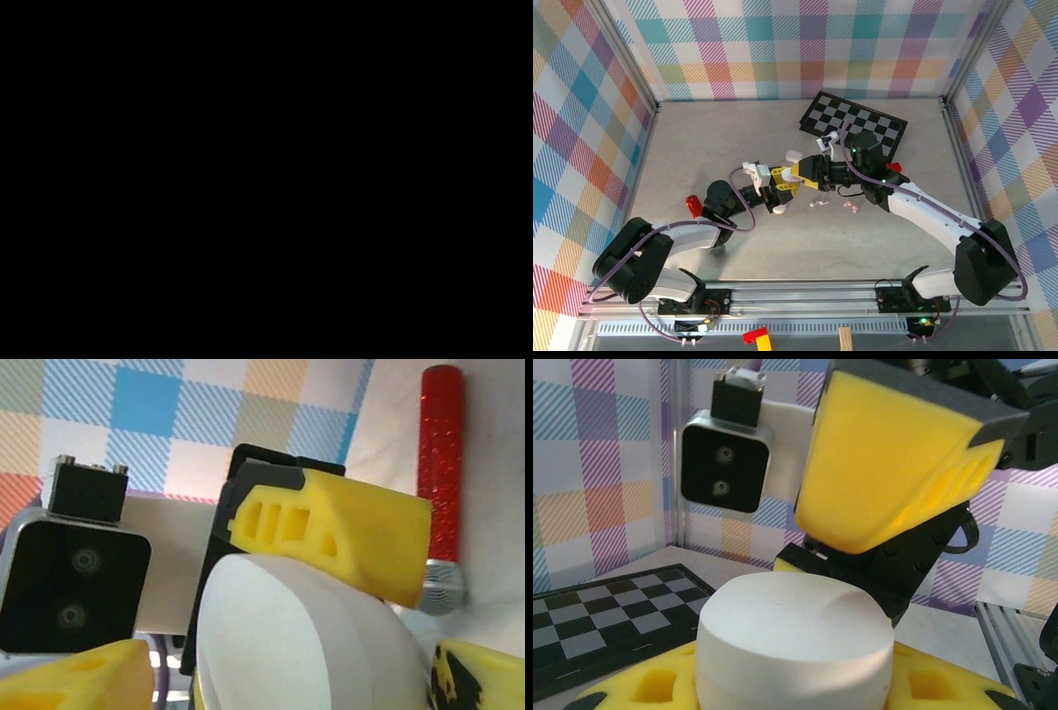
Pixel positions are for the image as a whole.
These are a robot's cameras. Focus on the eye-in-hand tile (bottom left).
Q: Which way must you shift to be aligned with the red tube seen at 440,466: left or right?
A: Right.
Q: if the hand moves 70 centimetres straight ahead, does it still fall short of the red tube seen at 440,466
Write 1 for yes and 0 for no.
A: 0
